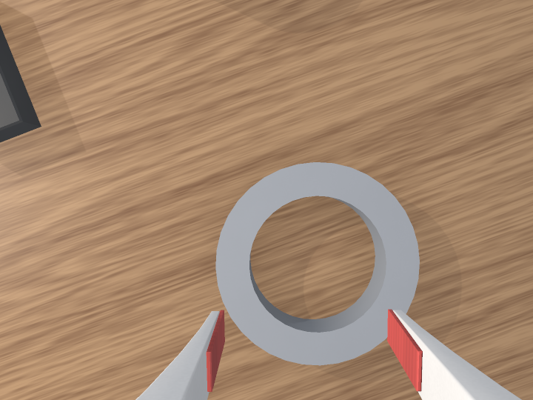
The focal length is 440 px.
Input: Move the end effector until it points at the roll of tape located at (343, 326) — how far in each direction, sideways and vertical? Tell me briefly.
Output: Move the gripper 2.8 centimeters right and 3.9 centimeters down.
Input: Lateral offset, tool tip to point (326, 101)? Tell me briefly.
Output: 2.0 centimeters right.
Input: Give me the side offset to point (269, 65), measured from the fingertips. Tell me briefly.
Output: 1.3 centimeters left, roughly.
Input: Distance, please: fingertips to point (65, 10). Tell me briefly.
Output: Something like 23.2 centimeters.
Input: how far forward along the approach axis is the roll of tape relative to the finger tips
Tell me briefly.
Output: The roll of tape is 9.5 centimeters ahead.
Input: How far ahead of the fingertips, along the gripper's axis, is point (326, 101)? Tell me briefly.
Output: Estimated 12.7 centimeters.
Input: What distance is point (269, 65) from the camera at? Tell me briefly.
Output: 26.4 centimeters or so.
